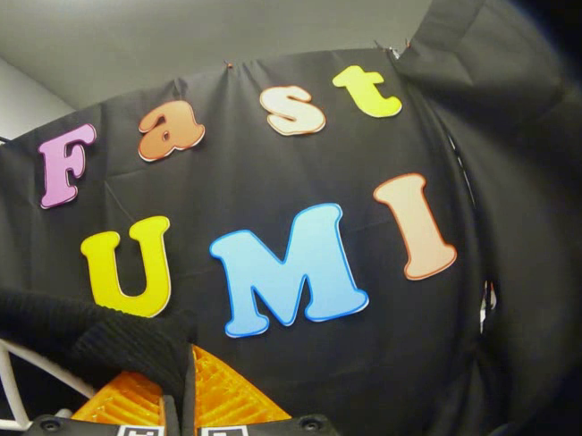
### Depth of the point at (207, 91) from the viewer (mm)?
954

### is the point at (227, 308) closer than 1000 mm to the camera
yep

### Could you estimate how far the point at (116, 154) is from the camera (mm)?
815

### Compared with the point at (88, 133), is the point at (152, 34) farther from the camera?
yep

### The point at (204, 43) or the point at (312, 412): which one is farther away from the camera?
point at (204, 43)

### Give an estimate of the distance between the point at (88, 133) and the point at (312, 412). (Unit: mm)
1233

